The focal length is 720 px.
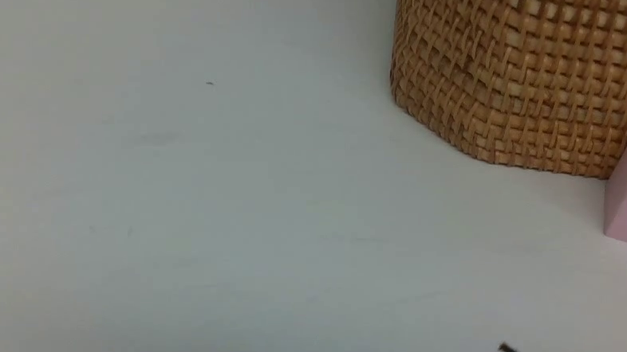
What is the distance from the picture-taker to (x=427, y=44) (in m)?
0.32

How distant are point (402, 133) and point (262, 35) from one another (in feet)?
0.33

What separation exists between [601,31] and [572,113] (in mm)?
38

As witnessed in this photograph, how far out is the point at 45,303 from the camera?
0.24 metres

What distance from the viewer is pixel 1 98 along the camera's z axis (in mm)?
326

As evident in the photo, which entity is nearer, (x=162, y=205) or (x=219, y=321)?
(x=219, y=321)

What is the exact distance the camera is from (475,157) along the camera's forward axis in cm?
33.1

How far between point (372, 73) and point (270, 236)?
131 mm

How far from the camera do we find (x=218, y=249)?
0.27 metres

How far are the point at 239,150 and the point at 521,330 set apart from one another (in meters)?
0.14

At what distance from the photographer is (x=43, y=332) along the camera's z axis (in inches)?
9.30

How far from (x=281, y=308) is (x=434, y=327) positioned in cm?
5.6

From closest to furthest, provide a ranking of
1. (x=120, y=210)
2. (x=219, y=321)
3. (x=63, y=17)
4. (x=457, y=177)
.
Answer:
(x=219, y=321), (x=120, y=210), (x=457, y=177), (x=63, y=17)

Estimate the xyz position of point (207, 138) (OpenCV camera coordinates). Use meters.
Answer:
(-0.047, -0.017, 0.322)

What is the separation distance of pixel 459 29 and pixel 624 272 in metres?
0.12

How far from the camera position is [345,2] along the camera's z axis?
1.409 feet

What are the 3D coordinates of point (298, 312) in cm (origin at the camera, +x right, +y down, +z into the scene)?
(-0.5, 4.9, 25.5)

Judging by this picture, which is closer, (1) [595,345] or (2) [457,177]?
(1) [595,345]

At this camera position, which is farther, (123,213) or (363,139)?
(363,139)

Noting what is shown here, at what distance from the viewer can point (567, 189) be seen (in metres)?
0.33

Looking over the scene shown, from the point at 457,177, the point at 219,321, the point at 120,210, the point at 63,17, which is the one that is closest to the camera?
the point at 219,321

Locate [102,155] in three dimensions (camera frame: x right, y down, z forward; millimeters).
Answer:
(-89, -8, 305)

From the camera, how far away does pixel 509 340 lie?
0.26m
